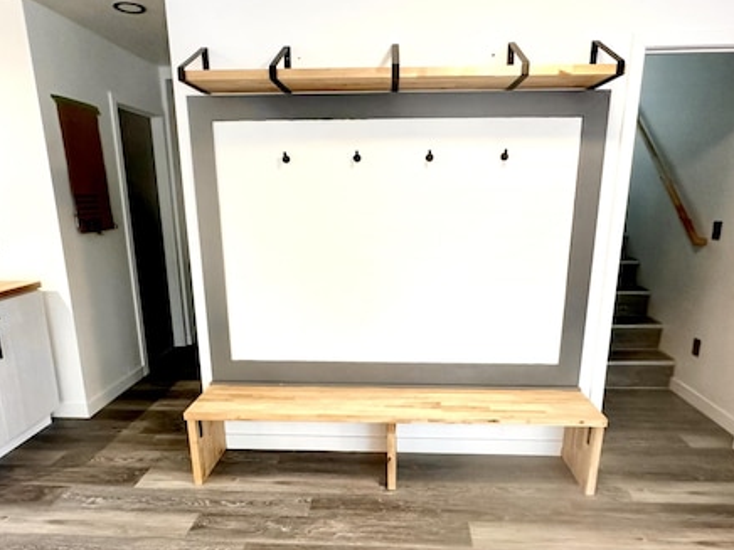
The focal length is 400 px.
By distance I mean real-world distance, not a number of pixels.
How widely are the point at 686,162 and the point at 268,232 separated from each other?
2934 mm

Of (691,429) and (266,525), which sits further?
(691,429)

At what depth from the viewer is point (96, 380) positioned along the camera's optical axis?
2788mm

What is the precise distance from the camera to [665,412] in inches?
99.4

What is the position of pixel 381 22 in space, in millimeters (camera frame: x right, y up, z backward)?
(71, 1136, -1745)

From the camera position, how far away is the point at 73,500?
6.53 feet

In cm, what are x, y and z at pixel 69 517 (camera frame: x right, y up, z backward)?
(-131, -107, -189)

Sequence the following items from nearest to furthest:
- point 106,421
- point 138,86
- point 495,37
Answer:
point 495,37 < point 106,421 < point 138,86

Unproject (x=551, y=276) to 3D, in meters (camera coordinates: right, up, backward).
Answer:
(0.92, 0.00, -1.92)

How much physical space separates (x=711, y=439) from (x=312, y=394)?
2300 millimetres

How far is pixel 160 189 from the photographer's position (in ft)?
11.5

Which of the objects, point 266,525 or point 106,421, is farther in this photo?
point 106,421

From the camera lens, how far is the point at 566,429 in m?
2.09

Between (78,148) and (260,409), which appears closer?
(260,409)

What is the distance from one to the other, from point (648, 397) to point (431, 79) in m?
2.64

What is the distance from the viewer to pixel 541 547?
1619 millimetres

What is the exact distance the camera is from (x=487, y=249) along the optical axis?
76.0 inches

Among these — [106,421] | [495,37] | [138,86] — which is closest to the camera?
[495,37]

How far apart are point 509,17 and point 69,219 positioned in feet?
8.86

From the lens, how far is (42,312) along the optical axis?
2506mm

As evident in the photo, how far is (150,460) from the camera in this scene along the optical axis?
7.41ft

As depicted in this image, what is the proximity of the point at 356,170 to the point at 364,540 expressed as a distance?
1609 millimetres

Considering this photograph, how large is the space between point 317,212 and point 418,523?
1.47 m
